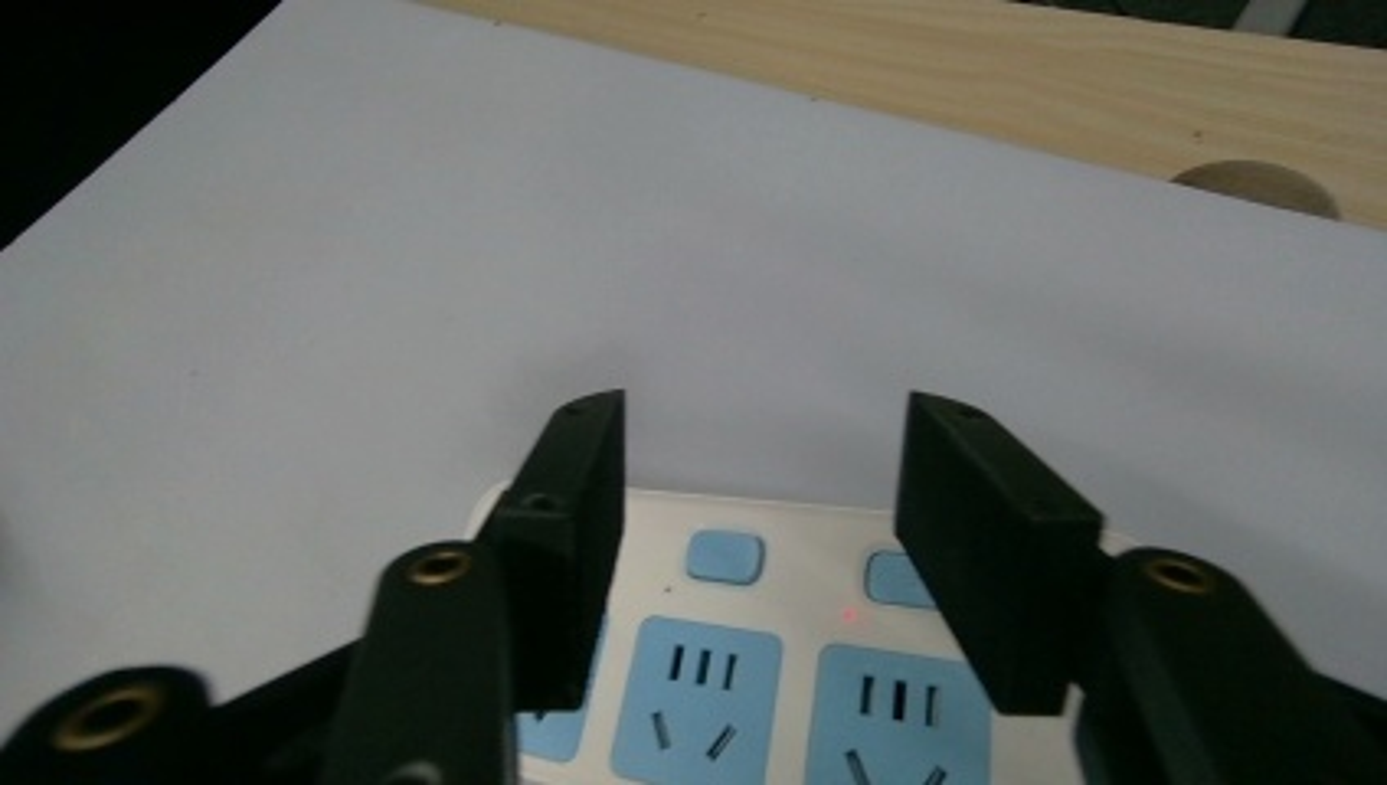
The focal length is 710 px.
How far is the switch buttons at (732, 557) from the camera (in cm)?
17.0
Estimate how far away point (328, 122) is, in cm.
37.8
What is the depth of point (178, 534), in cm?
26.6
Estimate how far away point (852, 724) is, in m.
0.143
